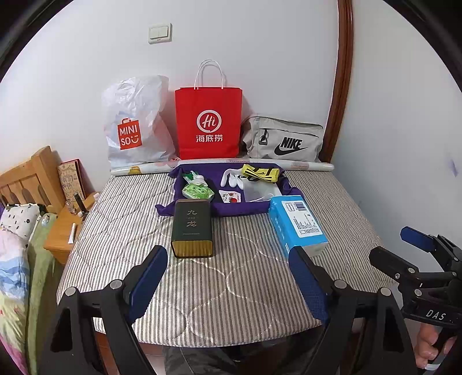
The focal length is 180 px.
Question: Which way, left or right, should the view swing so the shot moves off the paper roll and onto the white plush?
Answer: Left

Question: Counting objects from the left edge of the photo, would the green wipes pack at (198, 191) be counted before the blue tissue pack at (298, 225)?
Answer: Yes

